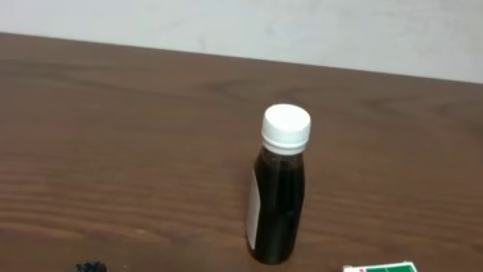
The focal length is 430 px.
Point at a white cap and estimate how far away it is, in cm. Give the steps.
Location: (285, 128)
Opposite edges: (285, 104), (285, 155)
Size in pixels = 155 − 104 = 51 px
Physical size ≈ 3.2 cm
Distance from the camera = focal length × physical size / size in pixels = 430 × 3.2 / 51 = 27.0 cm
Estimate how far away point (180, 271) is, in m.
0.295
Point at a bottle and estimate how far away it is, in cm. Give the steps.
Location: (277, 189)
Opposite edges: (253, 180), (304, 187)
Size in pixels = √((304 − 253)² + (187 − 180)²) = 51 px
Physical size ≈ 3.4 cm
Distance from the camera = focal length × physical size / size in pixels = 430 × 3.4 / 51 = 28.7 cm
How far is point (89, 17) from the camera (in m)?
0.575
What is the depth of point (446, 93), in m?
0.611
